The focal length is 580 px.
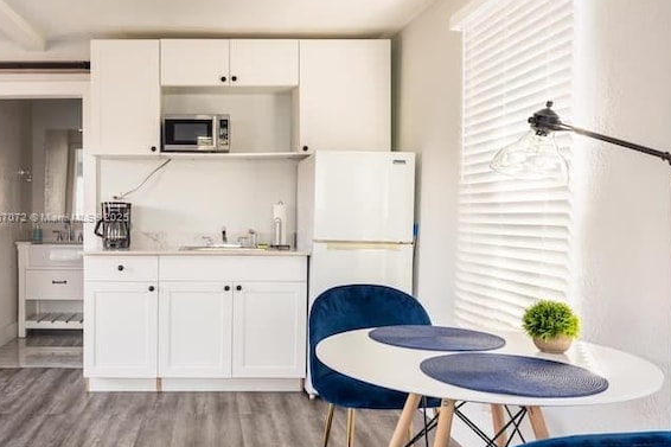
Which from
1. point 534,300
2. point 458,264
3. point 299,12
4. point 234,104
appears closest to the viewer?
point 534,300

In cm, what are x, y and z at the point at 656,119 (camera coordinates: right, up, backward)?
(91, 30, -164)

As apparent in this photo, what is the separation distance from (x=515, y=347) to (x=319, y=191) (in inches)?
73.4

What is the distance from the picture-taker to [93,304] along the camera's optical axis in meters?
3.63

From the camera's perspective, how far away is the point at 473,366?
1506mm

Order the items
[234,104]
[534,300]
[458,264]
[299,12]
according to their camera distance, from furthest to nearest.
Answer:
1. [234,104]
2. [299,12]
3. [458,264]
4. [534,300]

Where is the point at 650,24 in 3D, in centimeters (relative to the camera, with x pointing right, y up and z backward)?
(90, 57, -166)

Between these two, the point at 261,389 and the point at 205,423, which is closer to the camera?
the point at 205,423

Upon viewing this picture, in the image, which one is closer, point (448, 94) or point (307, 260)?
point (448, 94)

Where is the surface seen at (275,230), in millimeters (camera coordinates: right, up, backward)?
(-419, -49, -4099)

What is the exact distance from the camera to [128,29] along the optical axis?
150 inches

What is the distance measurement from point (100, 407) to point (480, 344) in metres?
2.54

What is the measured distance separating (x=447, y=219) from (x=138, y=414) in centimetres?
203

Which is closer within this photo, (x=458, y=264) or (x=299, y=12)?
(x=458, y=264)

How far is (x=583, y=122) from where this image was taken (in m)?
1.93

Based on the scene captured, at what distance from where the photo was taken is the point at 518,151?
1823mm

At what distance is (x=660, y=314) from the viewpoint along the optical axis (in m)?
1.63

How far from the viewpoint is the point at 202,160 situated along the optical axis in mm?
4190

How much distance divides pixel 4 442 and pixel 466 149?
2667 millimetres

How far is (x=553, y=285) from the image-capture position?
212 centimetres

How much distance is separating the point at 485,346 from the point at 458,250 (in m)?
1.23

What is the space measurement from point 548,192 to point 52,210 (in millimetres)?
5050

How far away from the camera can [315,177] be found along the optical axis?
11.2ft
